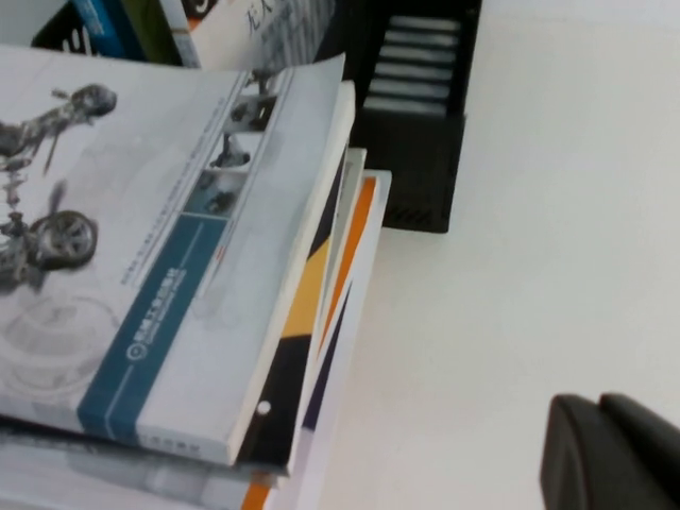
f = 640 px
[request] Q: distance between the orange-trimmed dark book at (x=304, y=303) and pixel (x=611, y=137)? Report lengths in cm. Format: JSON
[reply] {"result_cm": 31}
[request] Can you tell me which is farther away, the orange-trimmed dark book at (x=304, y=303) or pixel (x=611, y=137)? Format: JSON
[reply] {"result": "pixel (x=611, y=137)"}
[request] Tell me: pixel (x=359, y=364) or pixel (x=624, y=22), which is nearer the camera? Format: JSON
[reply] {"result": "pixel (x=359, y=364)"}
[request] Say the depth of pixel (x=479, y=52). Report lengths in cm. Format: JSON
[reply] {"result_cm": 53}
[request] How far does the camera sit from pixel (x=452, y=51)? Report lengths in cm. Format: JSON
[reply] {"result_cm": 53}
